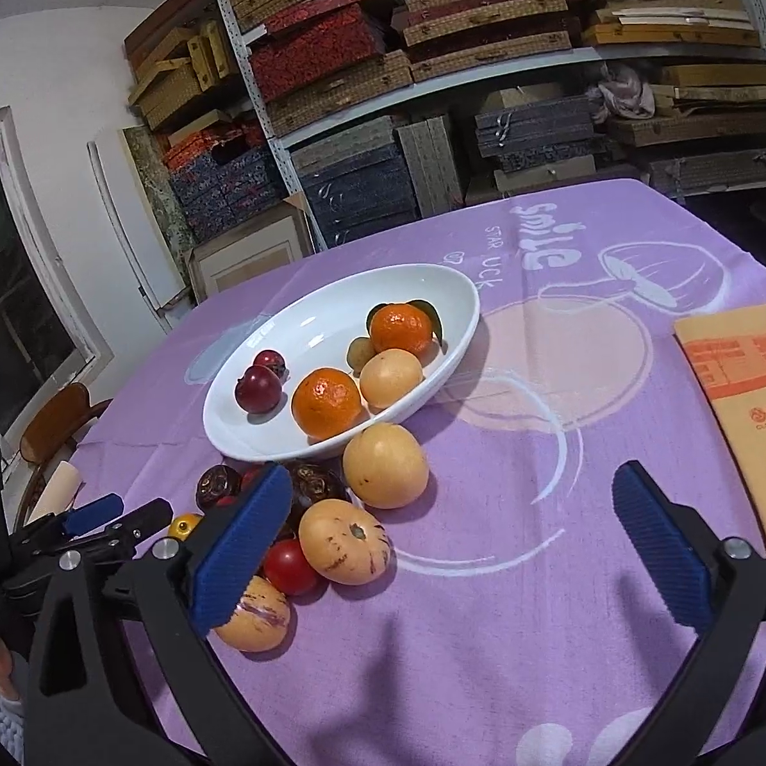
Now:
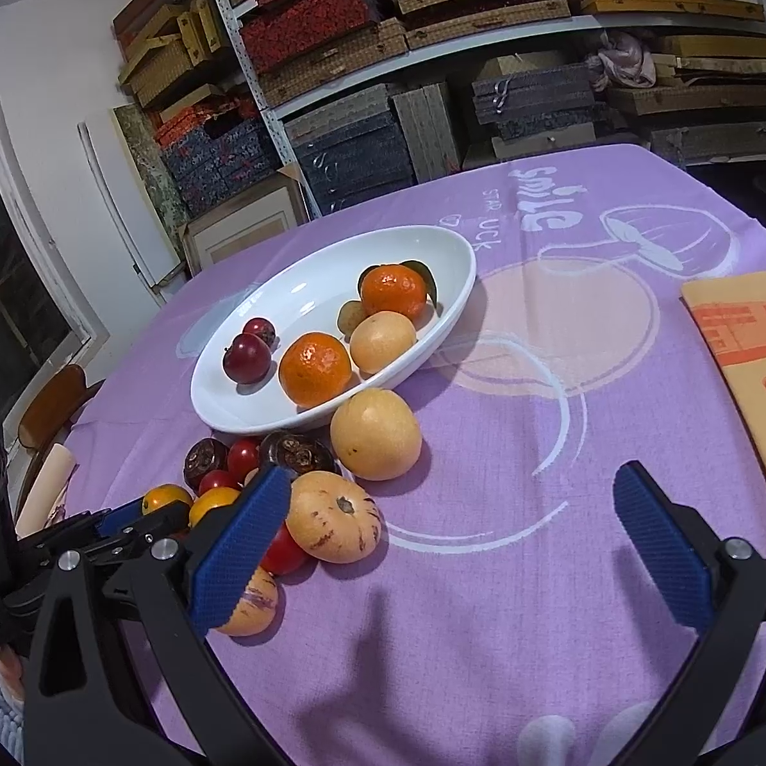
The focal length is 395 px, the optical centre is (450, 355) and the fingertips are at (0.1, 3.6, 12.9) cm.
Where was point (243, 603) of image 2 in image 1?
[257, 620]
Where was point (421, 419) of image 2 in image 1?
[428, 452]
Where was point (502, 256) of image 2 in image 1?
[504, 294]
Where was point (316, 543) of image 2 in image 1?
[329, 566]
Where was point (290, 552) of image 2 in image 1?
[303, 572]
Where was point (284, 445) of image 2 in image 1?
[299, 474]
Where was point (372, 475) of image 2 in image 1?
[381, 504]
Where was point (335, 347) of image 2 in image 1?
[346, 383]
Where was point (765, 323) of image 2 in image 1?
[753, 356]
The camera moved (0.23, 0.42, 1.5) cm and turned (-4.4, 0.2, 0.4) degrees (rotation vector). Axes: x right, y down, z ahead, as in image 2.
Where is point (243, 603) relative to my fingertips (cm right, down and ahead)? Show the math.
In image 1: (257, 620)
Lens distortion: too large to triangulate
Estimated depth ≈ 13.3 cm
Right of the camera ≈ -9.3 cm
Down from the camera ≈ 11.2 cm
From the fingertips = (right, down, depth) − fingertips = (-9.3, 11.2, 13.3) − (0.1, 3.6, 12.9) = (-9.4, 7.6, 0.4) cm
Between the fingers? no
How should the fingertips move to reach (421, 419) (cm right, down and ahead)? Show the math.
In image 1: (428, 452)
Lens distortion: small
With the camera's turn undone = (428, 452) rotated by (4.4, -0.2, -0.4) degrees = (428, 421)
Disparity in x = 428 − 421 = 7 px, too small to triangulate
Estimated depth ≈ 22.8 cm
Right of the camera = (x − centre x) × depth / focal length = (421 − 450) × 22.8 / 395 = -1.7 cm
Down from the camera = (y − centre y) × depth / focal length = (419 − 355) × 22.8 / 395 = 3.7 cm
From the fingertips = (right, down, depth) − fingertips = (-1.7, 3.7, 22.8) − (0.1, 3.6, 12.9) = (-1.8, 0.1, 9.9) cm
Between the fingers? no
